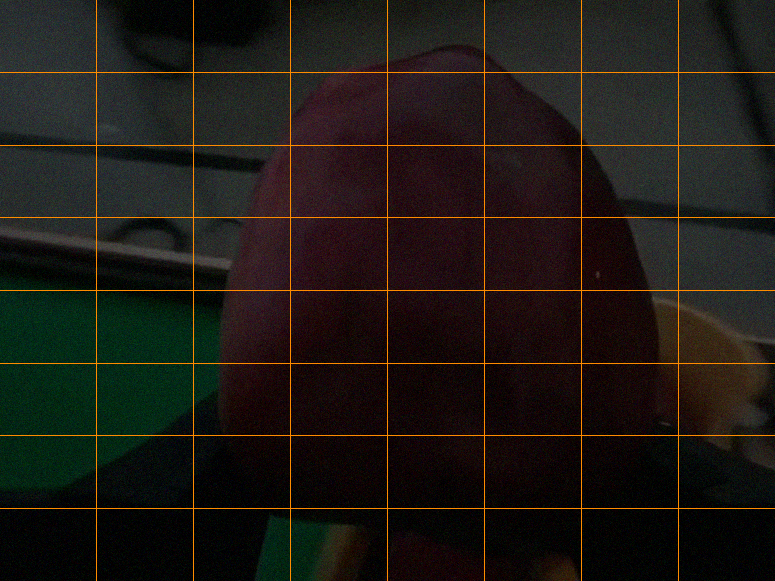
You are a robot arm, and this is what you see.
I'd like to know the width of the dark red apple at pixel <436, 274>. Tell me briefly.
Approximately 60 millimeters.

